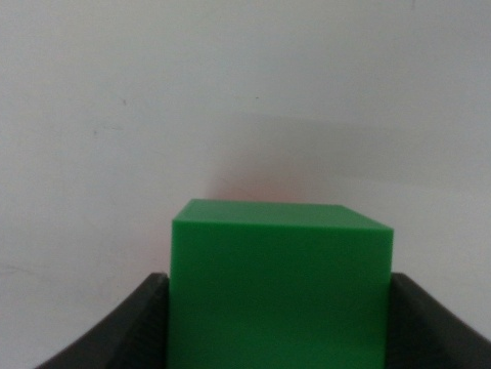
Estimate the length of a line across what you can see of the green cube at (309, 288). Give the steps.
True span: about 5.2 cm
Endpoints: (170, 283), (387, 292)
Span in the image = sqrt((387 - 170)^2 + (292 - 283)^2) = 217 px
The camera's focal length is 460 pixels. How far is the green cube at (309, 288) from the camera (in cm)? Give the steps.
Depth = focal length * true span / span in the image = 460 * 5.2 / 217 = 11.0 cm
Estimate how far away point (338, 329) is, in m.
0.113
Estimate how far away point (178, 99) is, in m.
0.221
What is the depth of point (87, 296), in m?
0.223
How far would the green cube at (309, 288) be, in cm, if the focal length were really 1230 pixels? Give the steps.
Depth = focal length * true span / span in the image = 1230 * 5.2 / 217 = 29.5 cm
